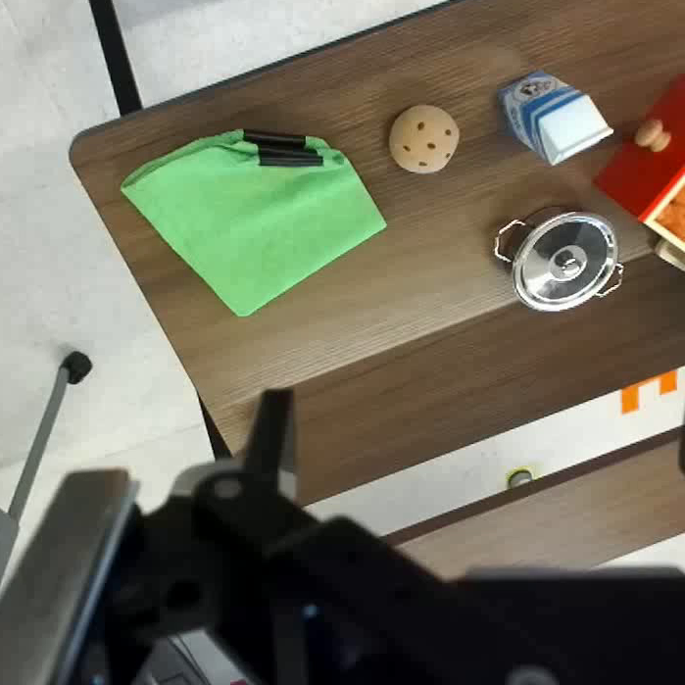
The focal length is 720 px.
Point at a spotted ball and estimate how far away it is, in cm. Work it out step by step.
Location: (425, 138)
Edge pixels: (389, 130), (457, 147)
Apparent size = √((457 - 389)² + (147 - 130)²) = 70 px
Physical size ≈ 5.1 cm
Distance = focal length × physical size / apparent size = 720 × 5.1 / 70 = 52.5 cm
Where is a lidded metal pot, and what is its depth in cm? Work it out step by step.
Location: (566, 265)
Edge pixels: (510, 275), (616, 237)
Apparent size = √((616 - 510)² + (275 - 237)²) = 113 px
Physical size ≈ 9.4 cm
Distance = focal length × physical size / apparent size = 720 × 9.4 / 113 = 59.9 cm
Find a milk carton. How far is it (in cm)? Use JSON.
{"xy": [548, 118], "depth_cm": 46.7}
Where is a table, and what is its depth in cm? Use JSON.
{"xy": [411, 362], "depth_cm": 69.1}
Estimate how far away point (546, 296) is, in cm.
64.5
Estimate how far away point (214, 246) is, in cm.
58.2
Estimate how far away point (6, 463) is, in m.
1.527
